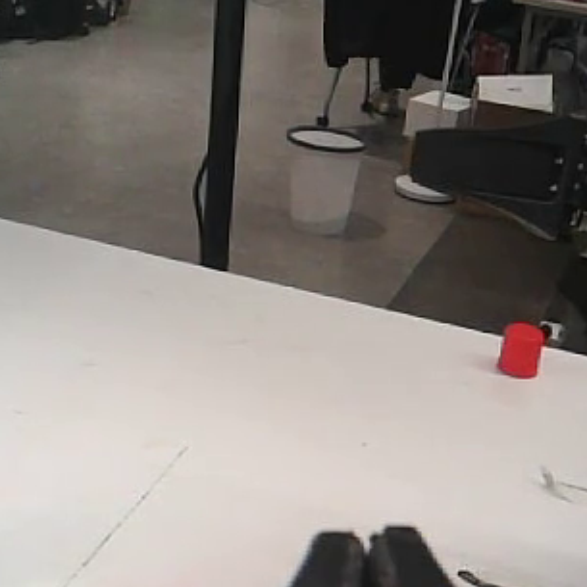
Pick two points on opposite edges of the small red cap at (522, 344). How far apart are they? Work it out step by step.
Actual size ≈ 4.4 cm
Opposite edges: (516, 377), (527, 324)
Size in the image = sqrt((527 - 516)^2 + (377 - 324)^2) = 54 px
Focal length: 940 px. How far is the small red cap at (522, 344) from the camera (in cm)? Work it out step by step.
Distance = focal length * actual size / size in the image = 940 * 4.4 / 54 = 76.6 cm
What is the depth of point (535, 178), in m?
0.387
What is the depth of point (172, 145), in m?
3.748
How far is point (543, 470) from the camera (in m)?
0.651
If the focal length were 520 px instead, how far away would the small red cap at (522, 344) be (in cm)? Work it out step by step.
Distance = focal length * actual size / size in the image = 520 * 4.4 / 54 = 42.4 cm
